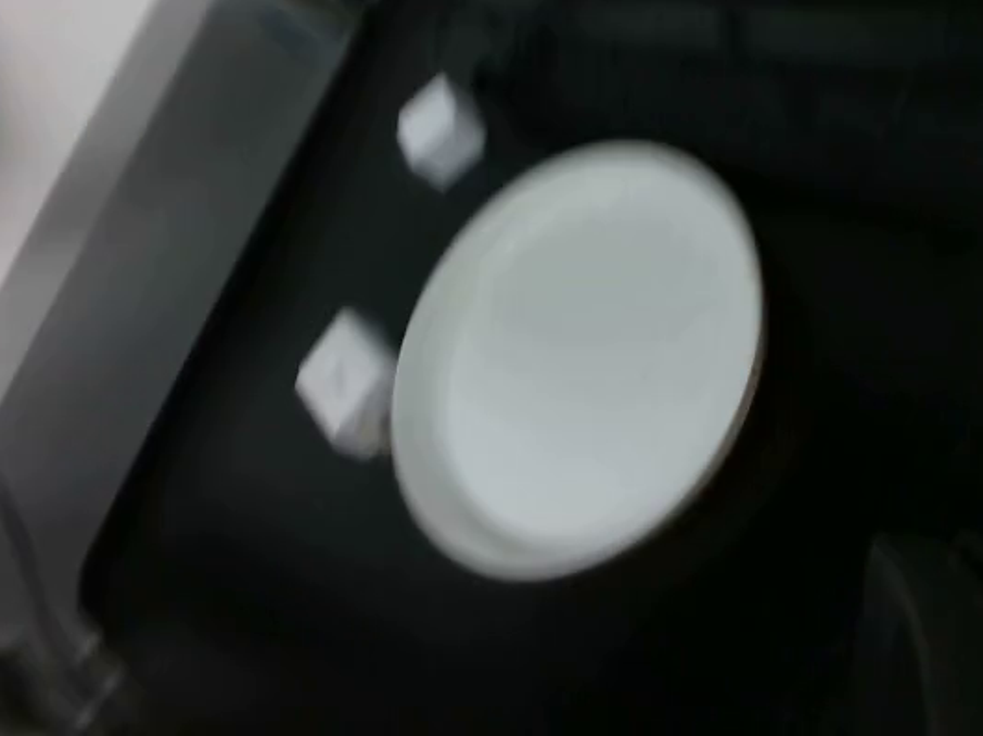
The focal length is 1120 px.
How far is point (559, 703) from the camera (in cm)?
42.0
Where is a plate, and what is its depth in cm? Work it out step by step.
Pixel: (579, 373)
Edge pixels: (488, 576), (670, 150)
Size in pixels = sqrt((670 - 488)**2 + (576 - 150)**2) = 463 px
True size ~ 19.6 cm
Distance = focal length * true size / size in pixels = 1120 * 19.6 / 463 = 47.4 cm
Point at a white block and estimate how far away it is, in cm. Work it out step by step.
Pixel: (442, 132)
Edge pixels: (409, 101), (472, 164)
Size in pixels = sqrt((472 - 409)**2 + (164 - 101)**2) = 89 px
True size ~ 4.7 cm
Distance = focal length * true size / size in pixels = 1120 * 4.7 / 89 = 59.1 cm
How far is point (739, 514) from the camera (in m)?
0.402
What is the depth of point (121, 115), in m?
0.703
